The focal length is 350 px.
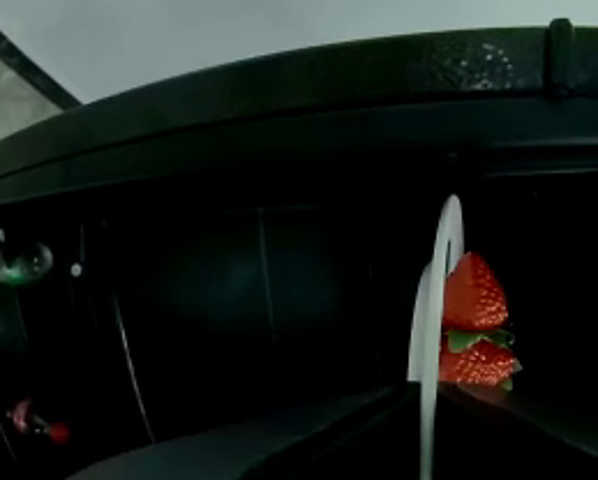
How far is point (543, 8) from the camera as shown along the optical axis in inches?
13.68

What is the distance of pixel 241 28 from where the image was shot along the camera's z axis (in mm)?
469

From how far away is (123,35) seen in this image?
52.7cm

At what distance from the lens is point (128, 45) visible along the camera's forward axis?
532mm
